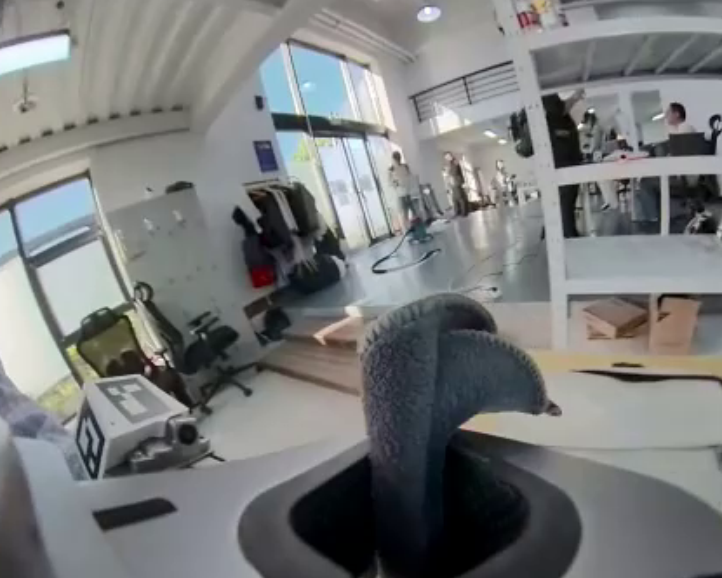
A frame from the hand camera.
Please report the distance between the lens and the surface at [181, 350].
Roughly 2.026 meters from the viewpoint.

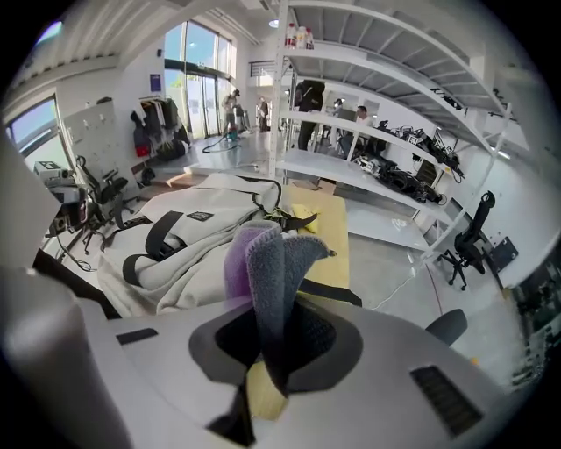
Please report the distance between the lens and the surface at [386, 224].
Roughly 1.356 meters from the viewpoint.

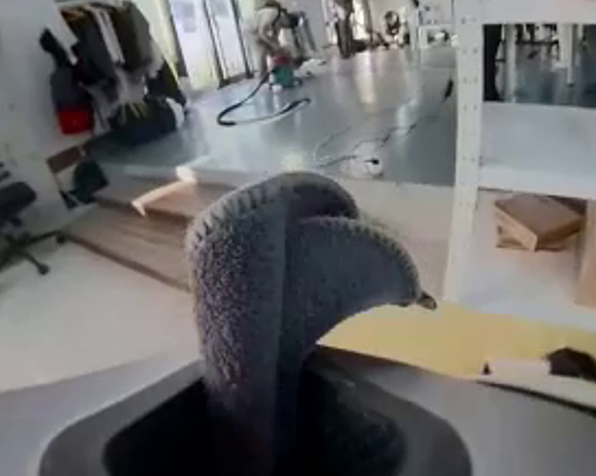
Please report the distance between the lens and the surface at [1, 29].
Roughly 1.736 meters from the viewpoint.

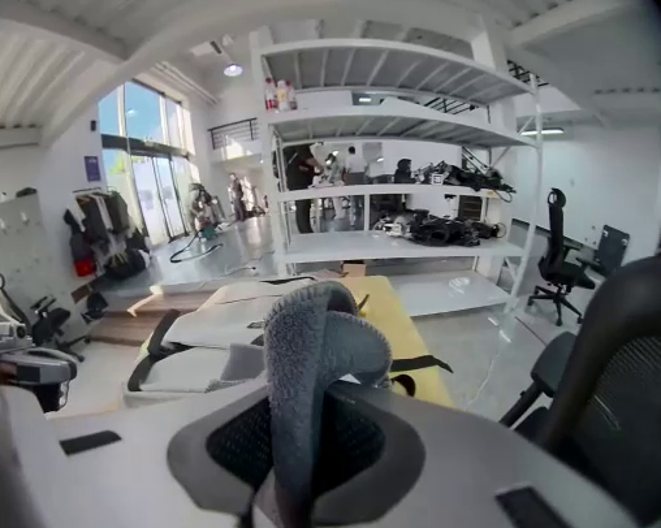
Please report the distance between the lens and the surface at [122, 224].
Roughly 2.163 meters from the viewpoint.

